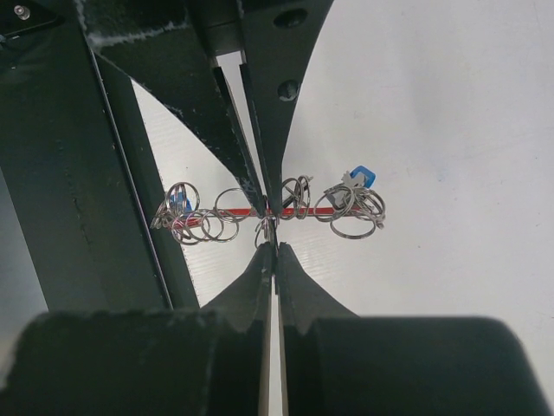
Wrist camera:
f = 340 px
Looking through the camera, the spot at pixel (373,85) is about 36.9 cm away.
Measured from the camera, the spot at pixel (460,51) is 36.7 cm away.
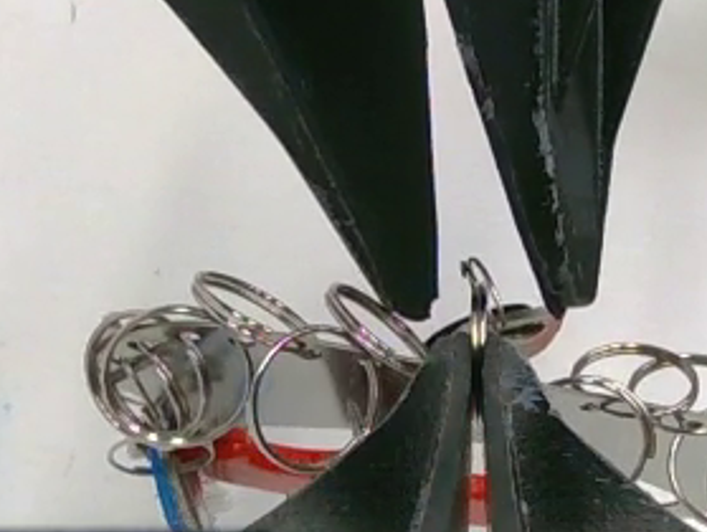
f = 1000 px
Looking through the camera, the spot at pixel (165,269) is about 42.6 cm away.
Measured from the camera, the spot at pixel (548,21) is 12.3 cm away.
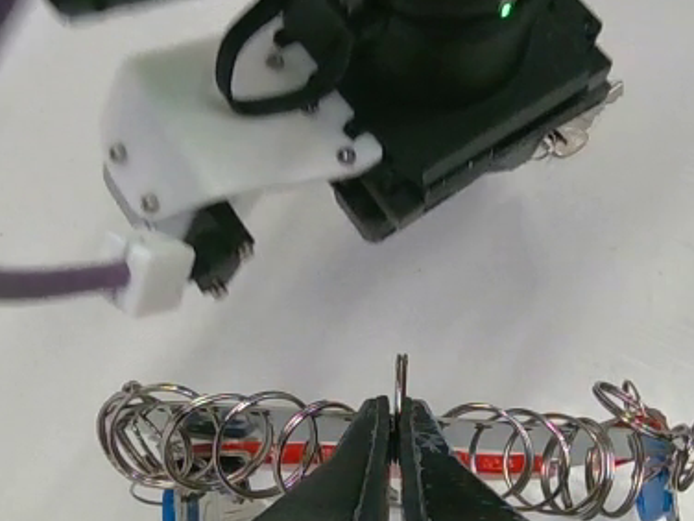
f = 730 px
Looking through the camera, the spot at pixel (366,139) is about 21.0 cm away.
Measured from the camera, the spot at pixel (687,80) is 34.8 cm away.
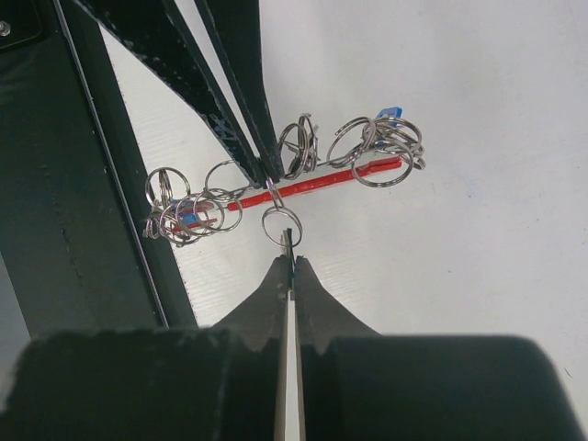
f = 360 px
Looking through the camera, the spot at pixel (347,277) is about 36.0 cm away.
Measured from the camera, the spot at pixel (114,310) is 36.0 cm away.
